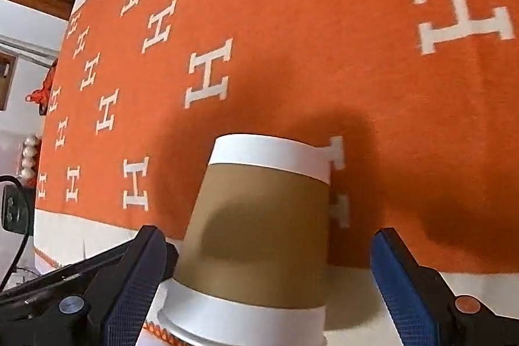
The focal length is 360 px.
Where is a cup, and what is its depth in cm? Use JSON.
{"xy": [246, 289], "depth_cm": 12.4}
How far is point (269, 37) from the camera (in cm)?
22.6
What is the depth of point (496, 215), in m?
0.121
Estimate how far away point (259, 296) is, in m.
0.123
